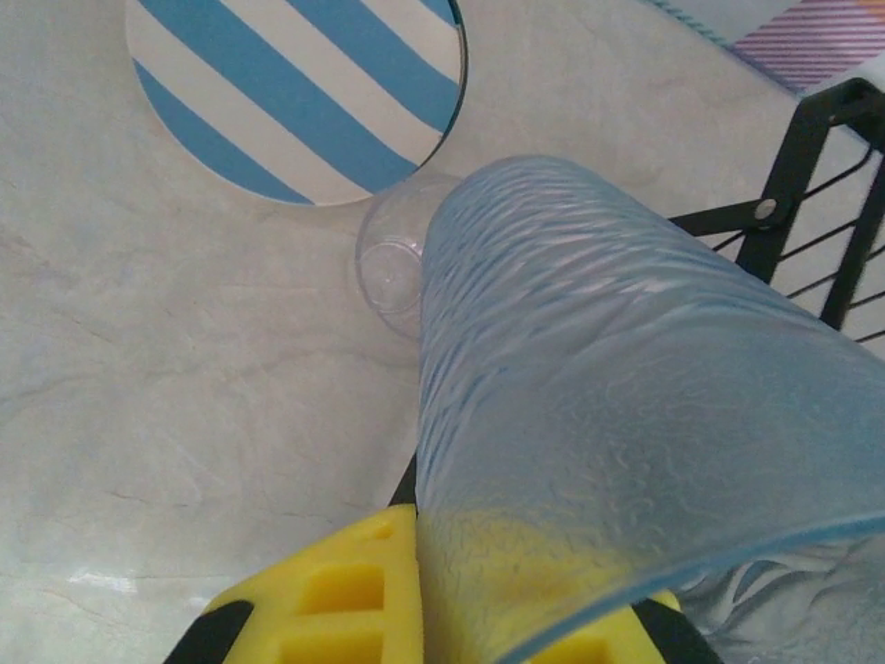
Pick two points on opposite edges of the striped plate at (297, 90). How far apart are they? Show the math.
Physical size ≈ 19.1 cm
Edges: (151, 103), (461, 103)
Apparent size = 461 − 151 = 310 px
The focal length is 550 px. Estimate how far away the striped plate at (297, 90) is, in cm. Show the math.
Depth = focal length × physical size ÷ apparent size = 550 × 19.1 ÷ 310 = 33.9 cm
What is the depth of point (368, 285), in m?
0.39
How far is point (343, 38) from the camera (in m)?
0.35
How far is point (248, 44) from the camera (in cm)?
33.1
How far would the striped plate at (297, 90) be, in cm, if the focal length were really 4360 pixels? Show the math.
Depth = focal length × physical size ÷ apparent size = 4360 × 19.1 ÷ 310 = 268.6 cm
